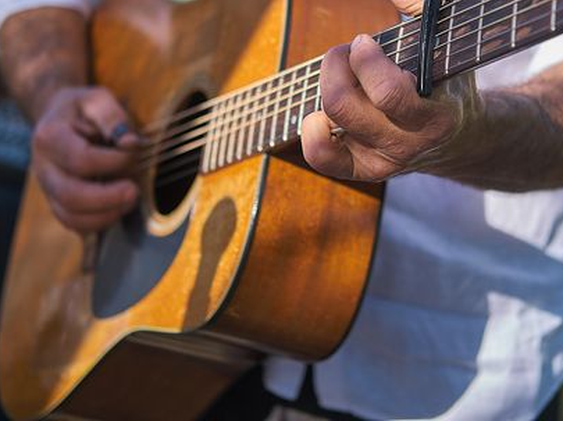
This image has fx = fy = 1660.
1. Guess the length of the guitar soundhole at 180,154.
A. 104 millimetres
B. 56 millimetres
A. 104 millimetres
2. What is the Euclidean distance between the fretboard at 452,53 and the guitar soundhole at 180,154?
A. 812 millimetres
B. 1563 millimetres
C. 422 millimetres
C. 422 millimetres
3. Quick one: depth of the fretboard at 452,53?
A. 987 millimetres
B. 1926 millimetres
A. 987 millimetres
